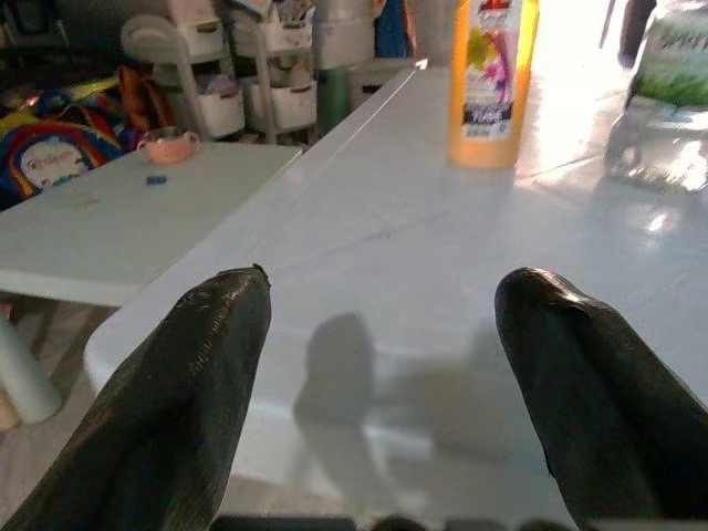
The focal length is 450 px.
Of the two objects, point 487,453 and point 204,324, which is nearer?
point 204,324

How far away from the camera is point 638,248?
226 millimetres

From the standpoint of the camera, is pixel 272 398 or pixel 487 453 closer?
pixel 487 453

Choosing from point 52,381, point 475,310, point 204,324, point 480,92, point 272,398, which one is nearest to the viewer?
point 204,324

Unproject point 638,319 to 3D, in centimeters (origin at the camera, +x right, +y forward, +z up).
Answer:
(11.2, 17.7, -2.2)

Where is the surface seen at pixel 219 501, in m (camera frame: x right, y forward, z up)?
(-0.023, 0.074, -0.039)

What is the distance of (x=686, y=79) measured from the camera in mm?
244

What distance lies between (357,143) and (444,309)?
25.0cm

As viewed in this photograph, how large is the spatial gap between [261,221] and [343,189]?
66 millimetres

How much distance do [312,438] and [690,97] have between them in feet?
0.880

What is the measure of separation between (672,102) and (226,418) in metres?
0.294

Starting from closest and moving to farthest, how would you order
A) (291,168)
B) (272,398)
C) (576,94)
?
(272,398), (291,168), (576,94)

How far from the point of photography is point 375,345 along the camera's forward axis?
170 millimetres

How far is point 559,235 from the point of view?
23.9 centimetres

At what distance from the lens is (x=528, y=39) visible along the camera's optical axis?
0.903 ft

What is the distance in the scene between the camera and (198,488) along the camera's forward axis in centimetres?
6.5

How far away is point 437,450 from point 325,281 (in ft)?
0.316

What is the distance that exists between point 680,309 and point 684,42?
156mm

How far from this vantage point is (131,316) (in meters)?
0.191

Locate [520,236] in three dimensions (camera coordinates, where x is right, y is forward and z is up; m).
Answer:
(0.088, 0.239, 0.015)

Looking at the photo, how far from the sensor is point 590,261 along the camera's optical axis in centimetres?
21.5

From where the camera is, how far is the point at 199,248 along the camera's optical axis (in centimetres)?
24.1
